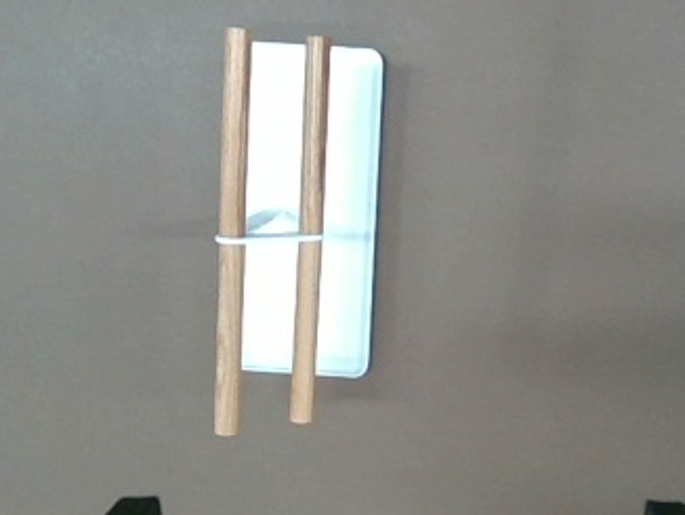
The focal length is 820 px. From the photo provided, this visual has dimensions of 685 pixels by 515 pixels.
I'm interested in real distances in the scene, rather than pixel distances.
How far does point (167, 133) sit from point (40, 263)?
13.9cm

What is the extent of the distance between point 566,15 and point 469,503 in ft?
1.227

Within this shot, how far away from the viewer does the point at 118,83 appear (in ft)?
2.022

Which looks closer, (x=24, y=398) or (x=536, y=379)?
(x=536, y=379)

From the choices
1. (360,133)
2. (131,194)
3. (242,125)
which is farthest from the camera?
(131,194)

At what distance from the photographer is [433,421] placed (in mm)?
621

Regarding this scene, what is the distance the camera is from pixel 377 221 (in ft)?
1.985

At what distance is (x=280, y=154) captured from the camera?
59.4 centimetres

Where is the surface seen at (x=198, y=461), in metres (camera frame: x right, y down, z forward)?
(-0.109, 0.157, 0.652)

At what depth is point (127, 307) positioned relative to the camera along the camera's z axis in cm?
64.1

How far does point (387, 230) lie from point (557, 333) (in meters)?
0.149

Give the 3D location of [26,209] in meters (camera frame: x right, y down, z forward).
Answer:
(-0.232, -0.036, 0.640)

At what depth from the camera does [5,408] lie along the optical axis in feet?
2.186

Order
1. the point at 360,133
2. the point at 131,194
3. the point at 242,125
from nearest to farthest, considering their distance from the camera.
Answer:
1. the point at 242,125
2. the point at 360,133
3. the point at 131,194

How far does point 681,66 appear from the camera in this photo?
557 millimetres

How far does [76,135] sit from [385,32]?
23.9 cm

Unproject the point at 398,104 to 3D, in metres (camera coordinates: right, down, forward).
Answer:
(0.041, -0.111, 0.590)

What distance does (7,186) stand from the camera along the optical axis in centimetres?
64.0

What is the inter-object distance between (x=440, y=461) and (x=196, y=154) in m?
0.295

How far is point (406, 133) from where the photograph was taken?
1.943 ft

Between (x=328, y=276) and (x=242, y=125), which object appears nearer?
(x=242, y=125)

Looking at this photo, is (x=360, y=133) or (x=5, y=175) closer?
(x=360, y=133)

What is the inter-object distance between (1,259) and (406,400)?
0.323 m
